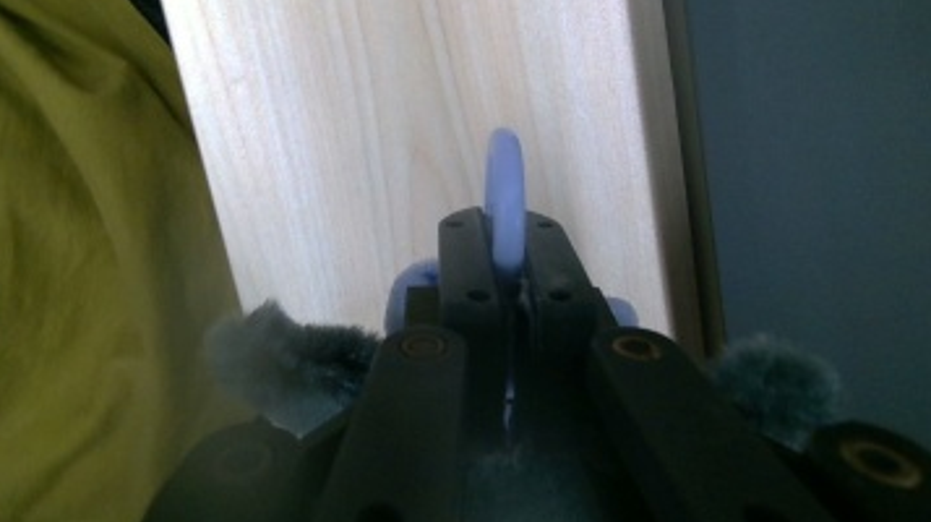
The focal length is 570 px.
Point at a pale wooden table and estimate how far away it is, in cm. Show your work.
Position in the image: (415, 79)
Edges: (199, 130), (676, 130)
Span in pixels = 676 − 199 = 477 px
True span ≈ 14.7 cm
Distance from the camera = focal length × true span / span in pixels = 570 × 14.7 / 477 = 17.6 cm
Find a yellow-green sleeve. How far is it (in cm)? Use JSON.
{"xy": [35, 233], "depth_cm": 22.9}
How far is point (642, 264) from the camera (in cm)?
16.8
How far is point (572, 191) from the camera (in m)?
0.168
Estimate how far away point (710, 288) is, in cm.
16.4
